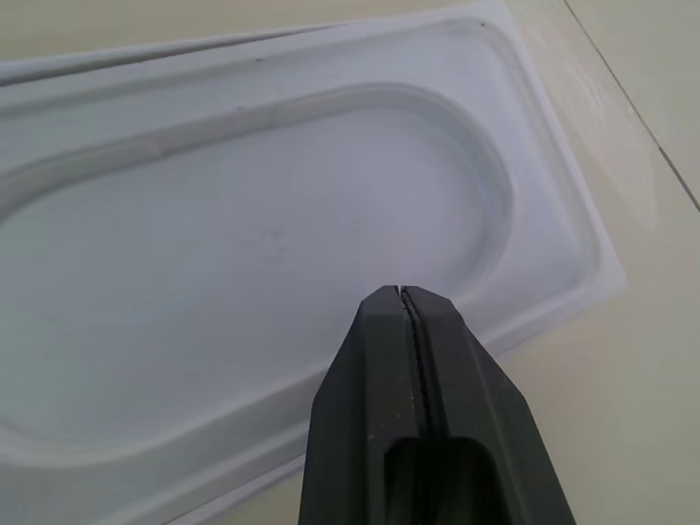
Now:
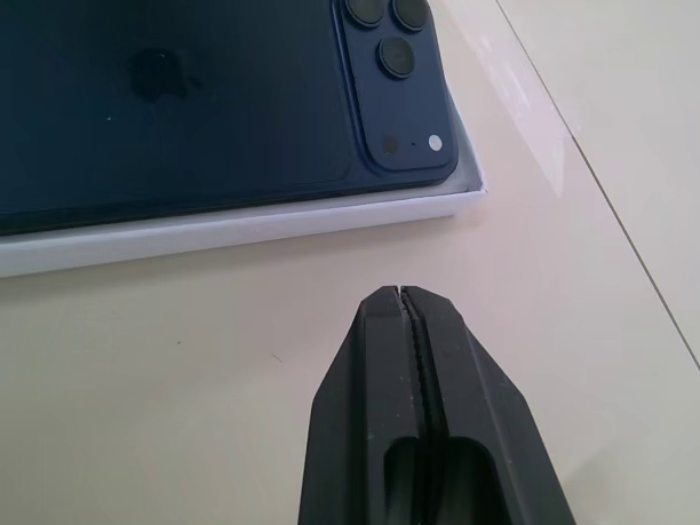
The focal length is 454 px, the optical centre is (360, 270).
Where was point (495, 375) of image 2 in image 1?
on the gripper
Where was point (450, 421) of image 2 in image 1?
on the gripper
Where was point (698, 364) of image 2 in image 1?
out of view
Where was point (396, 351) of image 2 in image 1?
on the gripper
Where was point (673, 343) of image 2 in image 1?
out of view
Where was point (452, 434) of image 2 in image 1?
on the gripper
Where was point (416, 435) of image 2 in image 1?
on the gripper
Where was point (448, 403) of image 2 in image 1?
on the gripper
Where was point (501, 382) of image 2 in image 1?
on the gripper
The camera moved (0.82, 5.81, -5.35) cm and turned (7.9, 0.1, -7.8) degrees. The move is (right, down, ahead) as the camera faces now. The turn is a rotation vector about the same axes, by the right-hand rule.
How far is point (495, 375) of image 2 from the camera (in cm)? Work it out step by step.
In image 1: it moves with the camera, so can't triangulate
Depth ≈ 7.0 cm
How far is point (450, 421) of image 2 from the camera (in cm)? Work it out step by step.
In image 1: it moves with the camera, so can't triangulate
Depth ≈ 5.9 cm
